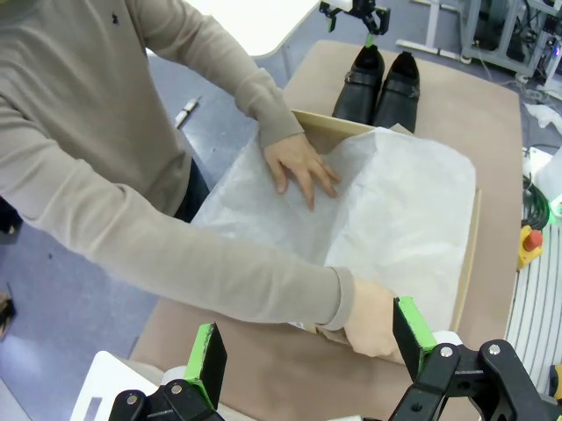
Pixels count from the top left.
Which is further into the scene, the shoes at <385, 85> or point <84, 53>? Answer: The shoes at <385, 85>.
Next, the distance between point <493, 25> and point <502, 335>. A rough figure will do. Don't use digits. Answer: Two thousand four hundred sixty millimetres.
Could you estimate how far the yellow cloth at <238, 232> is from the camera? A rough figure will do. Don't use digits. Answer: Yellow cloth not visible.
farther from camera: point <143, 282> than point <466, 59>? Answer: Nope.
